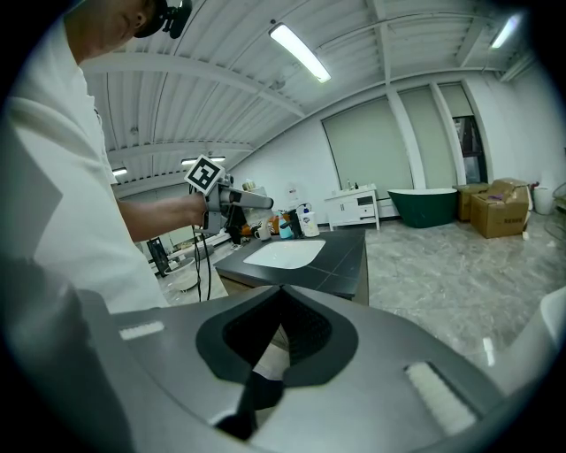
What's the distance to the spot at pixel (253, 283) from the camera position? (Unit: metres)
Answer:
0.532m.
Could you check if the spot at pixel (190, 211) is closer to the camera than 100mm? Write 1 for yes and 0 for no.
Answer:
0
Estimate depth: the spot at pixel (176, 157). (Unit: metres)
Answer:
2.752m.
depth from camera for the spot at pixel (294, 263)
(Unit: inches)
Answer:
21.4in.
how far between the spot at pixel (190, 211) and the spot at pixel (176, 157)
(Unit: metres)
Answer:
3.994m.
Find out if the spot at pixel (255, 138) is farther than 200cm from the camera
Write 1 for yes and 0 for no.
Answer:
1
